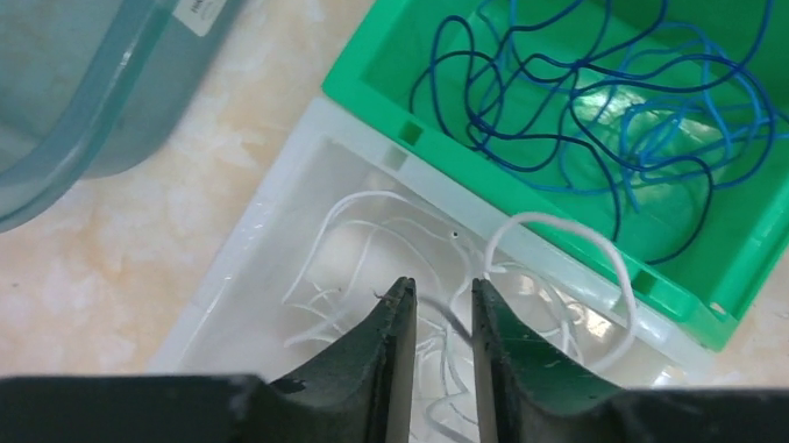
- Does reaching the white bin at column 256, row 222 mean moving the hand left or right?
= left
- Is the green bin at column 372, row 59 on the left or right of the gripper as seen in the photo?
= left
- How much distance separates the camera from the white bin at column 256, row 222 in mm? A rough figure will do.
= 170
